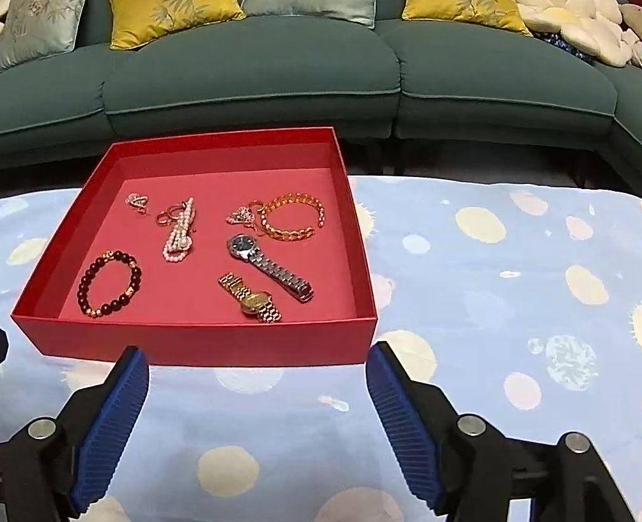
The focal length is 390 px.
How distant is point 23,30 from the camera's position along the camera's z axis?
0.875m

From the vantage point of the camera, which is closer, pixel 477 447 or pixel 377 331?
pixel 477 447

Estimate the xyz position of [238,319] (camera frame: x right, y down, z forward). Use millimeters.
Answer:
(-57, 42, 271)

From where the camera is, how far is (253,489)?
0.188 meters

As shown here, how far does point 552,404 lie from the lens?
0.221 m

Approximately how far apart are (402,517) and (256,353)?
0.431 feet

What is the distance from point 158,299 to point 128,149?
0.623ft

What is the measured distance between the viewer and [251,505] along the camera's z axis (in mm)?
181

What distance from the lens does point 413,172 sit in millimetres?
1108

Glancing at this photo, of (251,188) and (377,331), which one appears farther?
(251,188)

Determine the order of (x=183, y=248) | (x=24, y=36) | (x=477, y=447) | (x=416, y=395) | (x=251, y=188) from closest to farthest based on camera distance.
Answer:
(x=477, y=447), (x=416, y=395), (x=183, y=248), (x=251, y=188), (x=24, y=36)

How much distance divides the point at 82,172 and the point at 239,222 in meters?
1.087

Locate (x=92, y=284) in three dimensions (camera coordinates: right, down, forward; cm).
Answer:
(-18.8, 2.1, 28.7)

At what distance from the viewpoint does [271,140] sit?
1.258ft

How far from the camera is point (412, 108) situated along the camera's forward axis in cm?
84.1

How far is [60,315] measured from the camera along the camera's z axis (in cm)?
26.0

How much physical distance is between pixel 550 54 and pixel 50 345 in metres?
1.228

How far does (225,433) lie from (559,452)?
0.610 feet

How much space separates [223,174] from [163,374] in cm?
23.5

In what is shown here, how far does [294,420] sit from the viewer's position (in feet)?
0.720

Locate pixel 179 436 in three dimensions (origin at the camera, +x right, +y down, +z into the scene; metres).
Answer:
(-0.080, 0.105, 0.206)

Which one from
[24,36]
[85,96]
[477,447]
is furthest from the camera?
[24,36]

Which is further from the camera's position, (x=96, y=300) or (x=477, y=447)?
(x=96, y=300)
